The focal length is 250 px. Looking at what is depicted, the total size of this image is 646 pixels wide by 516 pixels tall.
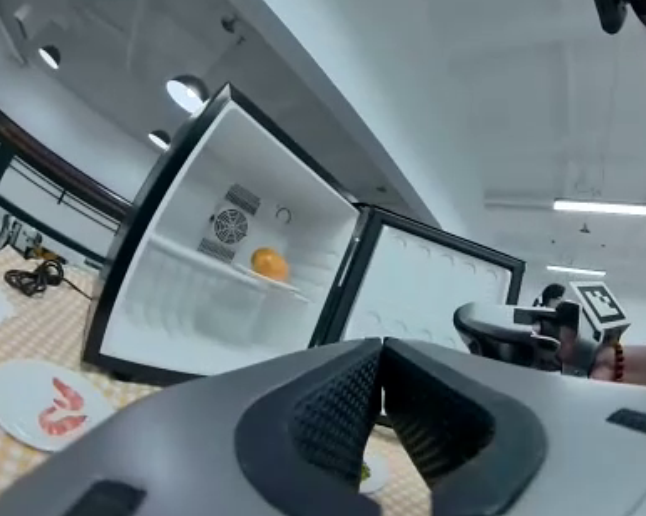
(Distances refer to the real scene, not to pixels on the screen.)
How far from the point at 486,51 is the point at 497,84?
1.442ft

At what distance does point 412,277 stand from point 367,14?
82.00 inches

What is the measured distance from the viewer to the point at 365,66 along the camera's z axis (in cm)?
150.1

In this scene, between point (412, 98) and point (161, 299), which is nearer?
point (161, 299)

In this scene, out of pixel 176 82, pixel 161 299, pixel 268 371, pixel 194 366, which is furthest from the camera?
pixel 176 82

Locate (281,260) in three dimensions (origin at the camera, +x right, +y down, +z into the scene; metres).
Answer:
(-0.091, 0.007, 0.575)

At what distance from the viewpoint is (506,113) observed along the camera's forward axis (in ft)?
7.150

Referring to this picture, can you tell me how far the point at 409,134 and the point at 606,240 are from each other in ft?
15.519

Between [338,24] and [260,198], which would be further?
[338,24]

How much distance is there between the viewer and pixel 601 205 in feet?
7.468

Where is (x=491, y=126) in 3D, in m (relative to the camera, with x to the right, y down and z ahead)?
(2.112, -1.646, 2.457)

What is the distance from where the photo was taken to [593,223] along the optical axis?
2809mm

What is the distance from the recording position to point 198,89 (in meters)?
2.184

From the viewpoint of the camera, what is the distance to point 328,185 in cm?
53.0

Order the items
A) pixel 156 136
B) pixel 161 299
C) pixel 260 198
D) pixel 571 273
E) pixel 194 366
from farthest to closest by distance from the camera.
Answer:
pixel 571 273 → pixel 156 136 → pixel 260 198 → pixel 161 299 → pixel 194 366

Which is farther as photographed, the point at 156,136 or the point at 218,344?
the point at 156,136

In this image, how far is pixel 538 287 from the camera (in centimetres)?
477.3

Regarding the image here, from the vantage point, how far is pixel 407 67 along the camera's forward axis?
178.7 cm

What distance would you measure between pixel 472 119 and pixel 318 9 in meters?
2.399

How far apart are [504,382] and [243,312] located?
685mm

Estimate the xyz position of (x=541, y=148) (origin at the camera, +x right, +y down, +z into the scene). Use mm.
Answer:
(2854, -1376, 2330)

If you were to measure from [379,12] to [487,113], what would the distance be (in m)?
1.851

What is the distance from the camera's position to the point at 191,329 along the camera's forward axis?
1.916 ft
